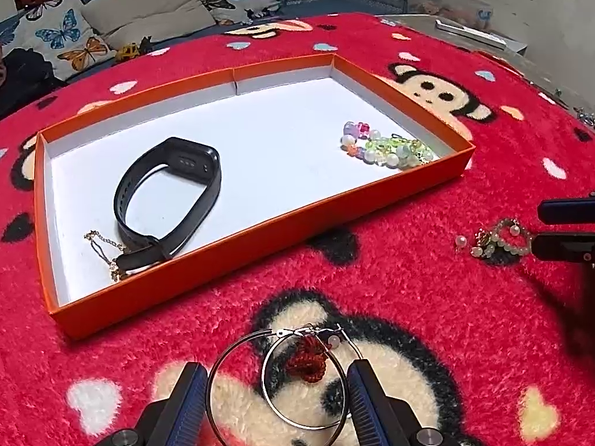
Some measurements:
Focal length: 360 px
Reading the objects left to right like words in a sentence, does the little red knot charm at [307, 363] come after or before the black wristband at [188, 159]? Return JSON.
=> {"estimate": "after"}
A rangefinder aimed at the black wristband at [188, 159] accidentally measured the little red knot charm at [307, 363] instead. Is the resulting reading for the black wristband at [188, 159] too low or too high? Return JSON.
=> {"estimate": "too low"}
Setting something down next to the black wristband at [188, 159] but not between the little red knot charm at [307, 363] and the black wristband at [188, 159], which side of the black wristband at [188, 159] should it go, right or left? Return JSON.
=> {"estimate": "left"}
Moving the little red knot charm at [307, 363] and the black wristband at [188, 159] only sideways so that one eclipses the other as seen from the camera, which gets eclipsed, the little red knot charm at [307, 363] or the black wristband at [188, 159]? Return JSON.
=> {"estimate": "the black wristband"}
Which should you avoid if you want the larger object, the black wristband at [188, 159] or the little red knot charm at [307, 363]? Return JSON.
=> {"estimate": "the little red knot charm"}
